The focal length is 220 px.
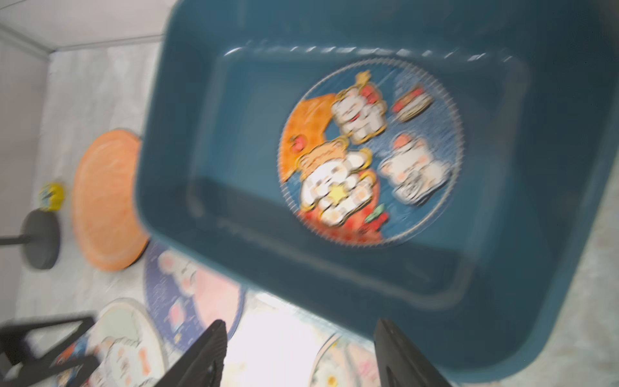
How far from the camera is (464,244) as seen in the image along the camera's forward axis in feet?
0.62

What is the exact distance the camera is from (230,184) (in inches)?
10.83

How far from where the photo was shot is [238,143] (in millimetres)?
274

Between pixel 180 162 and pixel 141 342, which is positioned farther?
pixel 141 342

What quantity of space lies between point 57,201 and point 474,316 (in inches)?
26.11

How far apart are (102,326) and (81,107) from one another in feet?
1.25

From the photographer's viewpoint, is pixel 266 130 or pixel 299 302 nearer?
pixel 299 302

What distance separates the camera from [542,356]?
17.3 cm

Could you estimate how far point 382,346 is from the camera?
0.09m

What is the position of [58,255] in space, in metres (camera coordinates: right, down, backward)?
(-0.476, 0.097, -0.424)

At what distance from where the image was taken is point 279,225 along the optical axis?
0.815 ft

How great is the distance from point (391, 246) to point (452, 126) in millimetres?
115

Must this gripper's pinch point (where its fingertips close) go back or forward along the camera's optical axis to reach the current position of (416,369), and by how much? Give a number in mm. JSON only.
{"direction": "back", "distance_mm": 31}

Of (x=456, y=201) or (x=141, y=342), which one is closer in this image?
(x=456, y=201)

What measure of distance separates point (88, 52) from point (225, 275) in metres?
0.53

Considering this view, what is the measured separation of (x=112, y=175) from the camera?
366 mm

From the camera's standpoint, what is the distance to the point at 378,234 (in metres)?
0.21

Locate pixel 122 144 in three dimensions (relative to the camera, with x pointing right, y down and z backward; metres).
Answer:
(-0.298, -0.088, -0.360)

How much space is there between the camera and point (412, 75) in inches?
8.12

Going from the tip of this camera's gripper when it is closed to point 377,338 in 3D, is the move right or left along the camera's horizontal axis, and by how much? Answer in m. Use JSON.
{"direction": "right", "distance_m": 0.031}

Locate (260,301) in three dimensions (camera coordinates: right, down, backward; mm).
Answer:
(-49, 112, -262)

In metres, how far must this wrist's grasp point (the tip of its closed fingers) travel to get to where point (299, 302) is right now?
0.09

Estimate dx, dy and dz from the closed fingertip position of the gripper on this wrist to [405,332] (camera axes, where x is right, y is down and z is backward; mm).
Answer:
(77, 40, -66)

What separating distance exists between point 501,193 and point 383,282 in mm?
123

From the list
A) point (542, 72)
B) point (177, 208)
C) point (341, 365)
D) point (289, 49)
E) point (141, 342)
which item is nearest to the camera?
point (542, 72)

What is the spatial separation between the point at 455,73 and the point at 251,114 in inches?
8.44

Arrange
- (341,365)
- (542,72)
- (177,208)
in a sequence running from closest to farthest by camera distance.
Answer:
(542,72) < (341,365) < (177,208)
